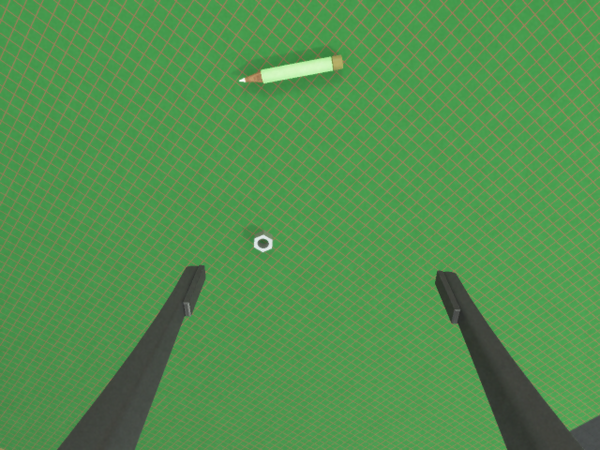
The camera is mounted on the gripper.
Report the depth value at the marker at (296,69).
Approximately 0.375 m

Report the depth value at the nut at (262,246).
Approximately 0.472 m

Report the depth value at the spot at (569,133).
Approximately 0.411 m

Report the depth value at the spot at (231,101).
Approximately 0.400 m

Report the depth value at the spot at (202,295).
Approximately 0.515 m

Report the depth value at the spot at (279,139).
Approximately 0.417 m

